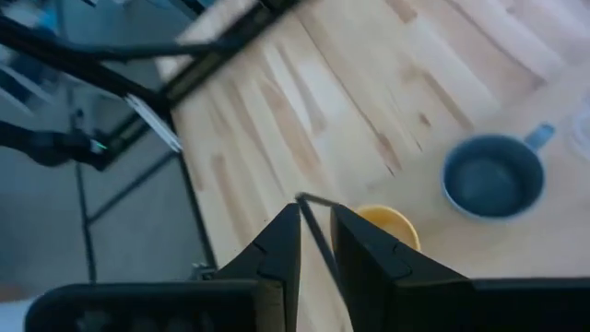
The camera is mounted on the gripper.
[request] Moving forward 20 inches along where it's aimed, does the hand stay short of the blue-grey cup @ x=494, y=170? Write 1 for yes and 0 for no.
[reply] 0
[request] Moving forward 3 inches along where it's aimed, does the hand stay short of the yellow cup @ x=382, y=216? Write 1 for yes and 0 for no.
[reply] 1
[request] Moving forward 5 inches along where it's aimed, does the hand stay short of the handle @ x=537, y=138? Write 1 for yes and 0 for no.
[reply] 1
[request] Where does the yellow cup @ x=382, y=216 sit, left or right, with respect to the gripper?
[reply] Right, judging by the image.
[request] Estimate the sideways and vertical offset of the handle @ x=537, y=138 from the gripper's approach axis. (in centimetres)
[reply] The in-plane displacement from the gripper axis to the handle @ x=537, y=138 amounts to 27.6 centimetres right and 3.8 centimetres down.
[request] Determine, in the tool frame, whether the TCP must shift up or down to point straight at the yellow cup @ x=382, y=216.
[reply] In the tool frame, pointing straight at the yellow cup @ x=382, y=216 requires the gripper to move down.
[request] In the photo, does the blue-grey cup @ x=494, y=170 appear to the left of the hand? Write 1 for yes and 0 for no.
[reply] 0
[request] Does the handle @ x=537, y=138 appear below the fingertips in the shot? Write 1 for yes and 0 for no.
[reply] 0.
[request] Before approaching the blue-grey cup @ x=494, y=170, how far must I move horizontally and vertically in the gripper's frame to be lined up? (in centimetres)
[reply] It's 22.7 centimetres right and 7.4 centimetres down in the gripper's frame.
